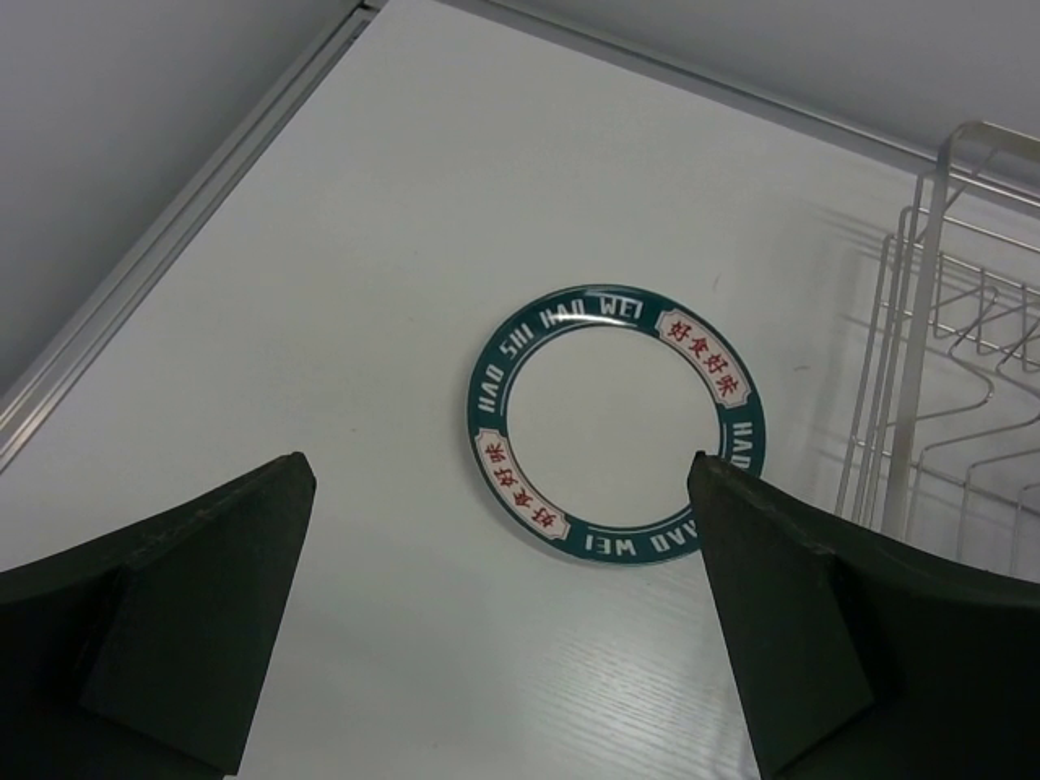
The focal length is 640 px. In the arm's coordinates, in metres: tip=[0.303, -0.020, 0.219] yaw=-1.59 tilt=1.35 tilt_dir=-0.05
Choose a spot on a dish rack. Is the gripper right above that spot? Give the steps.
Dish rack: pixel (940, 472)
Where the gripper would land: (462, 611)
Error right in the image ≈ 0.297 m
Error up in the image ≈ 0.082 m
Image right, in the arm's axes = (cos(yaw), sin(yaw)) = (cos(-1.59), sin(-1.59)) = (-0.019, -1.000)
Image up, in the arm's axes = (-sin(yaw), cos(yaw)) = (1.000, -0.019)
Move = error right × image right + error up × image up = 0.297 × (-0.019, -1.000) + 0.082 × (1.000, -0.019) = (0.076, -0.299) m
New position = tip + move = (0.303, -0.020) + (0.076, -0.299) = (0.379, -0.319) m
Length of the move = √(0.076² + (-0.299)²) = 0.309 m
Lined up (within 0.02 m)? 0.309 ≥ 0.02, so no
